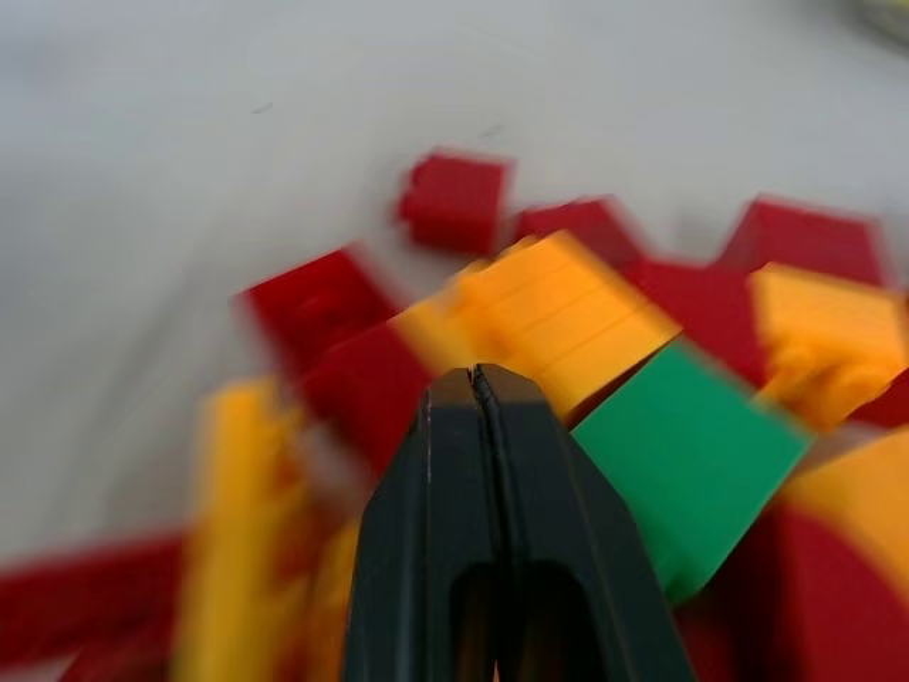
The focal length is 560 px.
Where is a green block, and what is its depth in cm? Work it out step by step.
Pixel: (690, 452)
Edge pixels: (605, 401), (749, 528)
Span in pixels = sqrt((749 - 605)^2 + (528 - 401)^2) = 192 px
Physical span: about 3.0 cm
Depth = focal length * physical span / span in pixels = 560 * 3.0 / 192 = 8.8 cm
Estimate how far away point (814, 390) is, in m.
0.126
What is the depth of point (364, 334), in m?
0.118
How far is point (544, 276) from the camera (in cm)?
12.7
